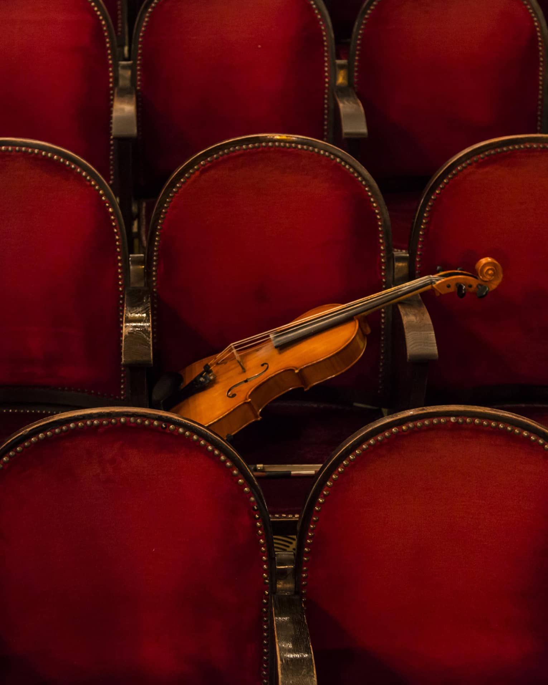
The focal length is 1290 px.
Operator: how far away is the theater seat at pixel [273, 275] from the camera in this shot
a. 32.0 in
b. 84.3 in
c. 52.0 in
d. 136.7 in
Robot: b
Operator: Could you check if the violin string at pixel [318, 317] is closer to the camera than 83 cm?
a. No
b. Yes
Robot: a
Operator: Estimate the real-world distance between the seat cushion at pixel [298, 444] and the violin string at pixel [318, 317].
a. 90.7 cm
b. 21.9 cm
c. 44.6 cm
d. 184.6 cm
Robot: b
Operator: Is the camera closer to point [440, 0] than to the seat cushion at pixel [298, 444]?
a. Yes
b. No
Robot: b
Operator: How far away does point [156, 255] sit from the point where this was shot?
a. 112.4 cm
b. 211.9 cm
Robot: b
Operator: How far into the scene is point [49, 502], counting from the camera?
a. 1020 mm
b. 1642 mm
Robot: b
